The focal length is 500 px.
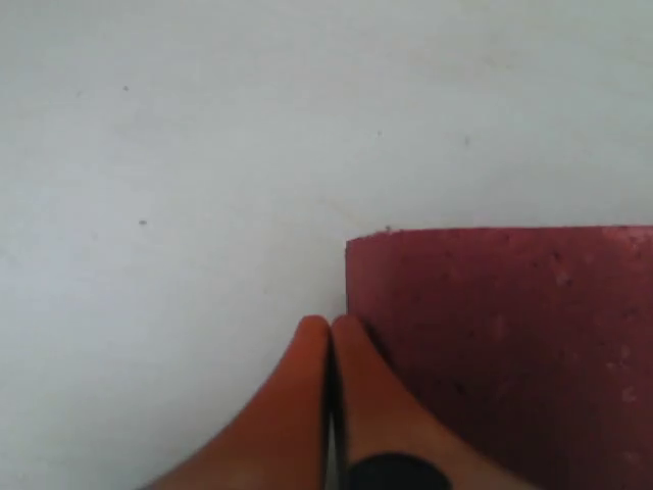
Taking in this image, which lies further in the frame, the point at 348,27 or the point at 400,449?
the point at 348,27

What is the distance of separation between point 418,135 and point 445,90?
0.017 metres

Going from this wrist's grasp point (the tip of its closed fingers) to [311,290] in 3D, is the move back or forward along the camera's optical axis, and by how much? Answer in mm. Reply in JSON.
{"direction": "forward", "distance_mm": 22}

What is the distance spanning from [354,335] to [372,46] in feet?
0.300

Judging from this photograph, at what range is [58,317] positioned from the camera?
0.129 meters

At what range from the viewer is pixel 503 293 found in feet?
0.329

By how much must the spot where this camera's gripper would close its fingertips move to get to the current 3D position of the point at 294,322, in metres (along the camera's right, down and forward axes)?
(-0.010, -0.004, 0.020)

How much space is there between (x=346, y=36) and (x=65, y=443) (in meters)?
0.134

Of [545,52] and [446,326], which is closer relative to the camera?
[446,326]

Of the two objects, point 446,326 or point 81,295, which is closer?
point 446,326

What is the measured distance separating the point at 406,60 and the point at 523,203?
0.188 feet

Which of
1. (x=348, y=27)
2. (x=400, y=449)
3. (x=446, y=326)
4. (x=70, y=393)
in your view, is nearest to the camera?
(x=400, y=449)

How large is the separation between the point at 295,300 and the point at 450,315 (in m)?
0.052

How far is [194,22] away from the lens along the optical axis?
0.143m

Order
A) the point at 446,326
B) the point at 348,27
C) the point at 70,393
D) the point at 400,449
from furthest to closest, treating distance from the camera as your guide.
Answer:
the point at 348,27 > the point at 70,393 > the point at 446,326 > the point at 400,449

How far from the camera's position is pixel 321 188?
14.5 centimetres

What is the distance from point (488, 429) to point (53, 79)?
0.442 ft

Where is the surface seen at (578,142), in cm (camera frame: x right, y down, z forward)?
(8.1, -2.6, 16.3)

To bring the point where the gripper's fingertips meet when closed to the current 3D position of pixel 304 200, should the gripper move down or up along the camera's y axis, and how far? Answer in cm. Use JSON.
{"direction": "up", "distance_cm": 3.8}

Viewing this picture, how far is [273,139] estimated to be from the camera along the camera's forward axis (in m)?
0.144

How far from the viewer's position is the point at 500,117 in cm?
15.9

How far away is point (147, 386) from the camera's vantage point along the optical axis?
0.131 metres

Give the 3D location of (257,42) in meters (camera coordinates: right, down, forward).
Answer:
(-0.019, -0.052, 0.146)

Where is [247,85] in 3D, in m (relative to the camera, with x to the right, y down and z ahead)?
(-0.022, -0.039, 0.144)

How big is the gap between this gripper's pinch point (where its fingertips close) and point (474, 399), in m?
0.035

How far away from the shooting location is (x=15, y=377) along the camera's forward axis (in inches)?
4.95

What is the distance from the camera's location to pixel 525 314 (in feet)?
0.328
